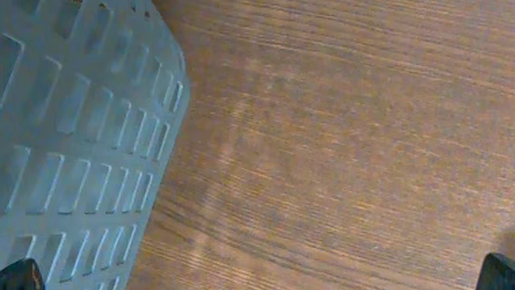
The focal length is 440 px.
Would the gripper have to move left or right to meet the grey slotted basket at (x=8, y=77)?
Left.
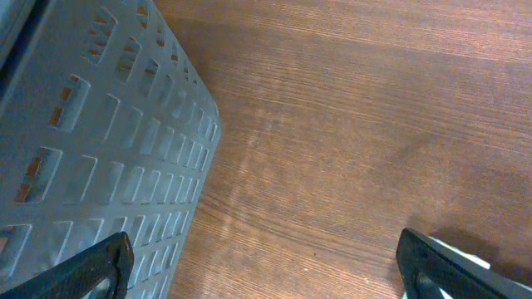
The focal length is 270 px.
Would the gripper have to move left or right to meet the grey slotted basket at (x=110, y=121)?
Left.
